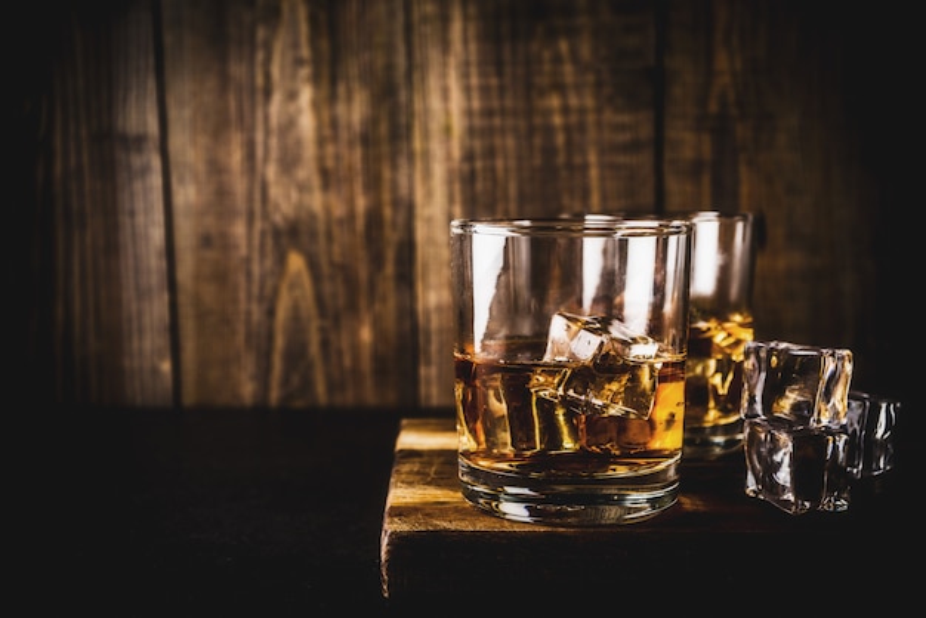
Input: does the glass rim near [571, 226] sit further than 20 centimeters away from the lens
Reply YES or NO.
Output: YES
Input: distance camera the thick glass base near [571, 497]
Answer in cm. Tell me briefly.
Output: Along the camera's viewing axis, the thick glass base near [571, 497] is 52 centimeters out.
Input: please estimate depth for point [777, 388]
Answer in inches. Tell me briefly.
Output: Relative to the camera, point [777, 388] sits at a depth of 22 inches.
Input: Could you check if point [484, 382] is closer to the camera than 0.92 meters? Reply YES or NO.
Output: YES
